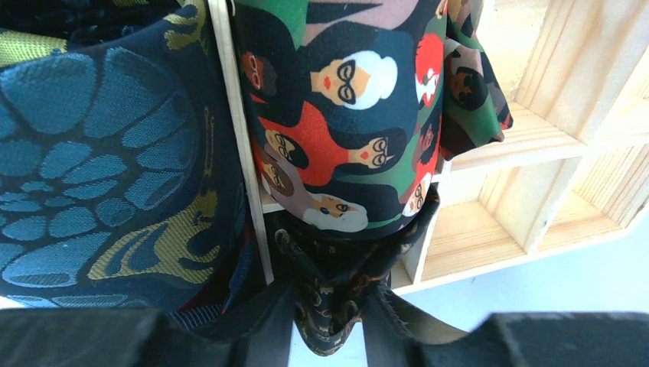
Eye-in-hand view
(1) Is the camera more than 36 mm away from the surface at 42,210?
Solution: yes
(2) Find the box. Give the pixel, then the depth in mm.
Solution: 528,138, 158 mm
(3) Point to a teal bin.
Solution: No teal bin in view, so I can't say.
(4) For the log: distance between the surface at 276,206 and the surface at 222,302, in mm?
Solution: My estimate is 37 mm.
